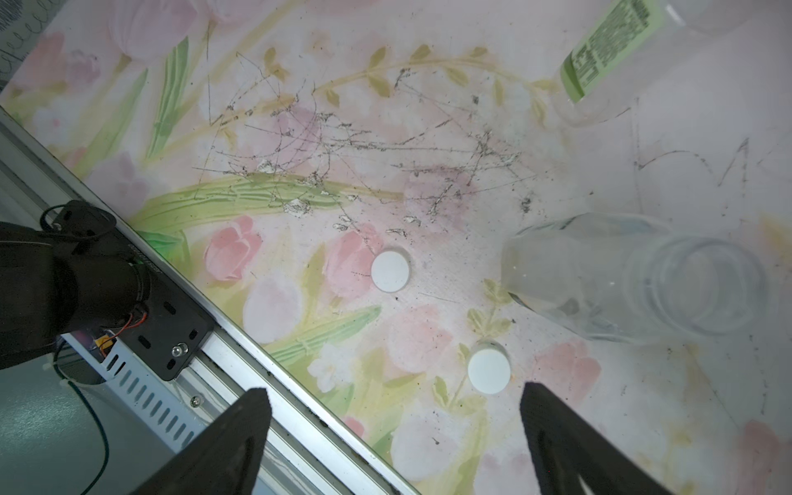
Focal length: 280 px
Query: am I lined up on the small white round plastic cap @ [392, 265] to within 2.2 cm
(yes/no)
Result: no
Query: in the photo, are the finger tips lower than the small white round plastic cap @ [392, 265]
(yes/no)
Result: yes
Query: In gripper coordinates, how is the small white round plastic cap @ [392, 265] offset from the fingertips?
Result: left: 0.2 cm, then down: 5.1 cm, then forward: 16.7 cm
